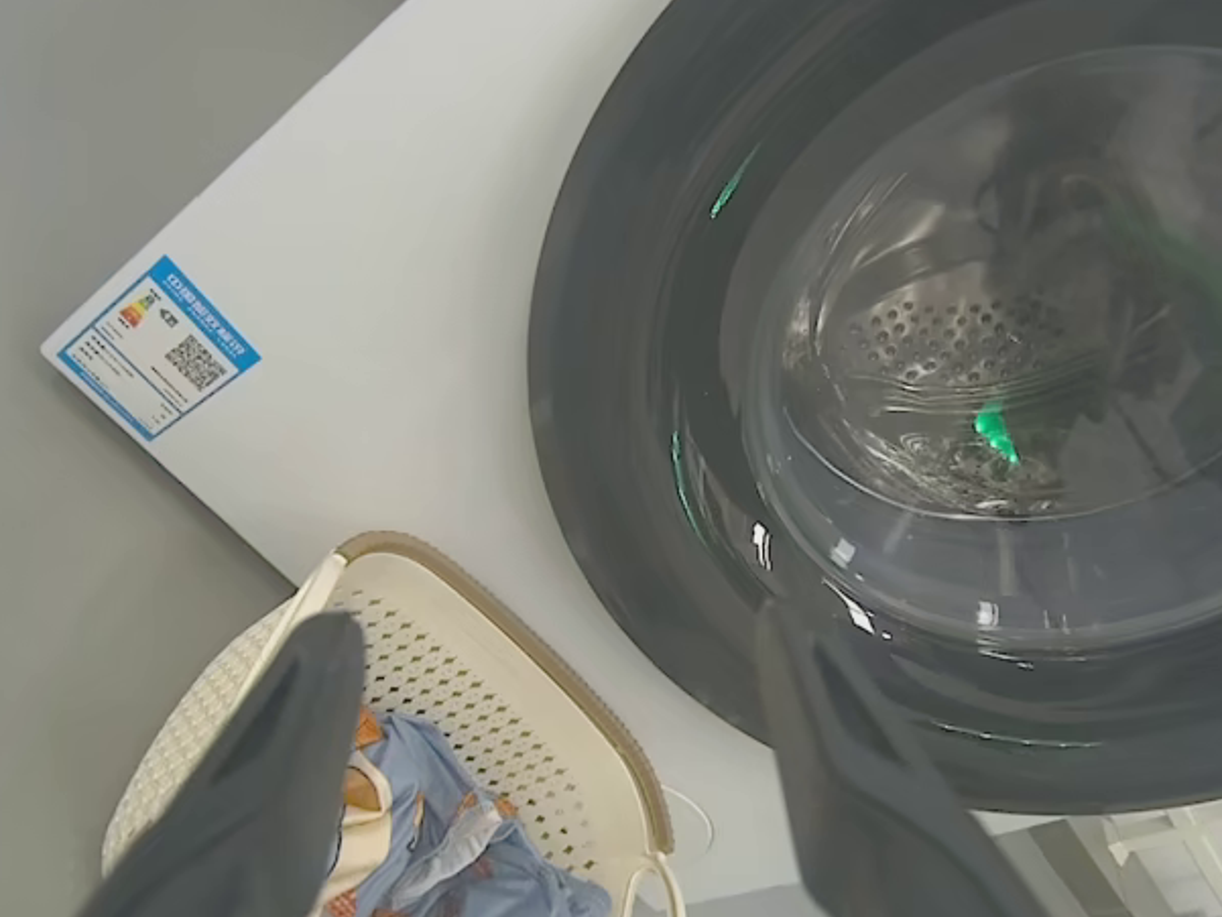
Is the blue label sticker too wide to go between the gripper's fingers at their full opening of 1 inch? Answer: Yes
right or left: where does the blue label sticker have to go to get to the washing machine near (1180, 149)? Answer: Right
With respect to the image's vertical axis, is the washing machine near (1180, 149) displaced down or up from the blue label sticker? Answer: Up
